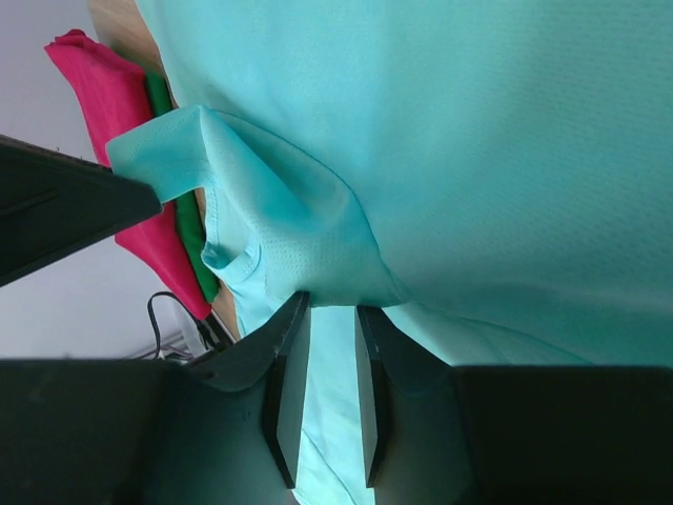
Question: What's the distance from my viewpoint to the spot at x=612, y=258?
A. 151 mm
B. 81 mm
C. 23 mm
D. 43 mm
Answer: B

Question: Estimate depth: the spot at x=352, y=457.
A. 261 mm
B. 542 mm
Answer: A

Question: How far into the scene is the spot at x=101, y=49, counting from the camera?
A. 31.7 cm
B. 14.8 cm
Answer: A

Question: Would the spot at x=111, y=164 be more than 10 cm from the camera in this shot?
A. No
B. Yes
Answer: B

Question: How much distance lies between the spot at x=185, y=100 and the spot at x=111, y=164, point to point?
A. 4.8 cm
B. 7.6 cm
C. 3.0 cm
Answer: B

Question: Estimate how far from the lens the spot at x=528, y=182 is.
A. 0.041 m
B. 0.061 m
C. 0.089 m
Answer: C

